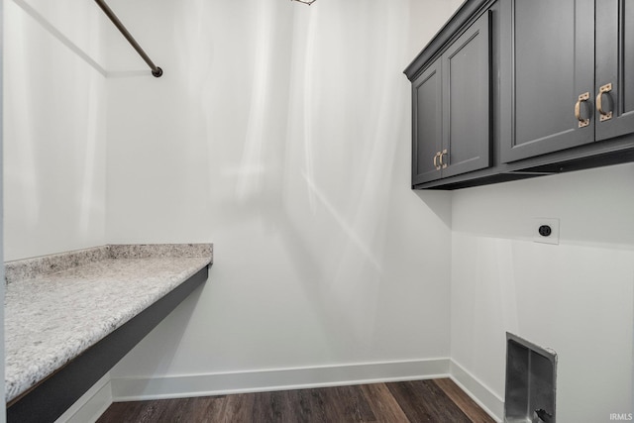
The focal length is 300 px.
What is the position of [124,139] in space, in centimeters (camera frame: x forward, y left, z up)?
(187, 122, 46)

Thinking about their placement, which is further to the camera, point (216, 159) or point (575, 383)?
point (216, 159)

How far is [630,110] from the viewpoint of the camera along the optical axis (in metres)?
0.81

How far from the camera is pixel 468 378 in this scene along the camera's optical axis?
1894 mm

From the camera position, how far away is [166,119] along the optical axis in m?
1.90

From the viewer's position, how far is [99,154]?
183cm

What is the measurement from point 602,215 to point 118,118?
2544 millimetres

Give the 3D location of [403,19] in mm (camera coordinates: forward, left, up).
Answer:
(2057, -602, 1336)

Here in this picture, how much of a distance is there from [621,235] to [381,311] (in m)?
1.32

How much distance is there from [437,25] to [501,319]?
197 cm

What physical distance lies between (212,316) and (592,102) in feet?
6.85

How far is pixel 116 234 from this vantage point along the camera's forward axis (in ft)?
6.14

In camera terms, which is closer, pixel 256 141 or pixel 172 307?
pixel 172 307

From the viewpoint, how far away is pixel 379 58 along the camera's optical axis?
205cm

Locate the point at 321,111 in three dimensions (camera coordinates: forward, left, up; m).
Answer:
(2.01, -0.03, 0.68)

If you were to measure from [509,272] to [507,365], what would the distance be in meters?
0.49

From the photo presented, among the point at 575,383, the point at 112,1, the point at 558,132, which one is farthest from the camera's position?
the point at 112,1

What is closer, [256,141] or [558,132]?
[558,132]

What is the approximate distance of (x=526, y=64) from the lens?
1132mm

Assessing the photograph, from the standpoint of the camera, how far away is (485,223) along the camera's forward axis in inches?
70.0

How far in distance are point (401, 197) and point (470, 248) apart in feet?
1.79

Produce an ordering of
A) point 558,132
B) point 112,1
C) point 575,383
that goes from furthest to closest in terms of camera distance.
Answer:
point 112,1, point 575,383, point 558,132

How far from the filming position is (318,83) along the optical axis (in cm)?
201
